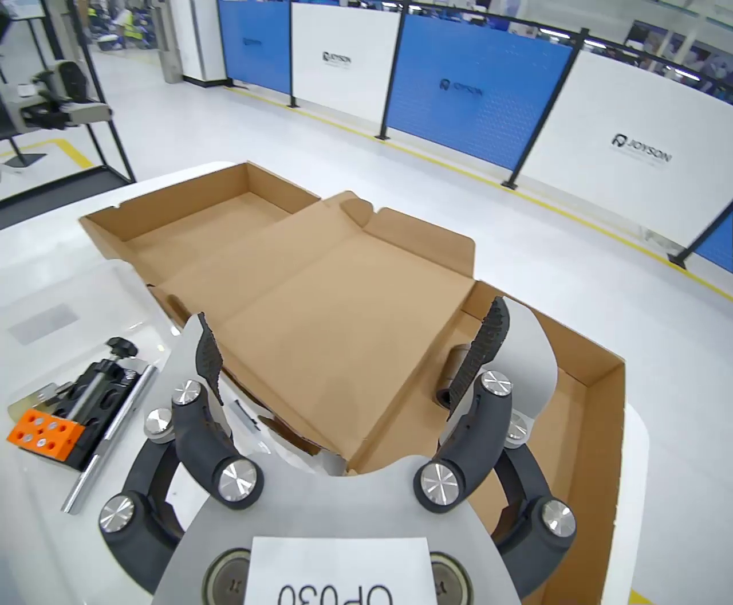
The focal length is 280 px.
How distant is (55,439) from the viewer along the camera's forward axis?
23.7 cm

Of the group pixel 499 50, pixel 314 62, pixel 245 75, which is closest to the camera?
pixel 499 50

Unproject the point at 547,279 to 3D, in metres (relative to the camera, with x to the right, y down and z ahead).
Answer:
(1.205, -0.125, 1.600)

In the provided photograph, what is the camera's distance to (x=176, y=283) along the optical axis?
1.101 feet

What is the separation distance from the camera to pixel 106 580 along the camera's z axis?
0.679 feet

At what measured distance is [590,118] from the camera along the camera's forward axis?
6.035 ft

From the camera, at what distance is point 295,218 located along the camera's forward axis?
448 millimetres

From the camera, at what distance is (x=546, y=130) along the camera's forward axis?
2039 mm

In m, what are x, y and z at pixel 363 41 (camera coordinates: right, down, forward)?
(0.166, -2.438, 2.457)

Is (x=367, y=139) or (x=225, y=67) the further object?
(x=225, y=67)

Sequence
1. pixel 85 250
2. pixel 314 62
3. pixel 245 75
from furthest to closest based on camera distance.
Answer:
pixel 245 75
pixel 314 62
pixel 85 250

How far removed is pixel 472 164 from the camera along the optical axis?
8.207ft

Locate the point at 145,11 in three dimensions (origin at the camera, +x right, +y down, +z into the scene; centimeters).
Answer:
(-283.8, -416.7, 358.5)

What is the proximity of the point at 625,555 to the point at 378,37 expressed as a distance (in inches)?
133.73

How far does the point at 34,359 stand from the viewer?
0.323 m

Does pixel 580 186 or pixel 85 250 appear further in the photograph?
pixel 580 186

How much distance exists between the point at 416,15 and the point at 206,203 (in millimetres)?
2830

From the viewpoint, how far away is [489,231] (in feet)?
6.132

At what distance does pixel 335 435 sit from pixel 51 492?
266 mm

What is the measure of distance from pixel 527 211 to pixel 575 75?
1000 millimetres

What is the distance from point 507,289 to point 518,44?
6.216 ft

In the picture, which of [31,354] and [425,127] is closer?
[31,354]

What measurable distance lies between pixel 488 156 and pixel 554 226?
2.872 feet
